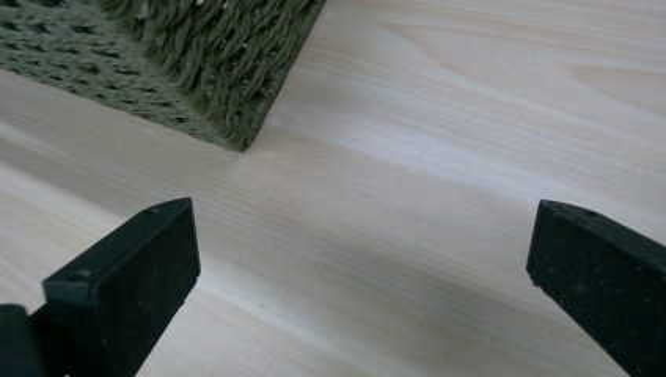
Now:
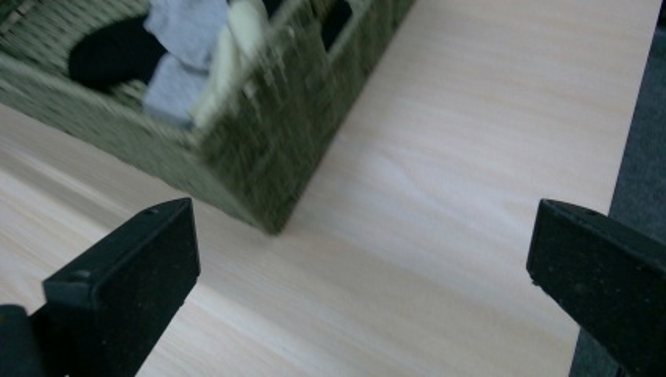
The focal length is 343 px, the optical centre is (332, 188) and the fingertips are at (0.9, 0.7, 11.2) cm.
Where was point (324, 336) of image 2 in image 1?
[317, 284]
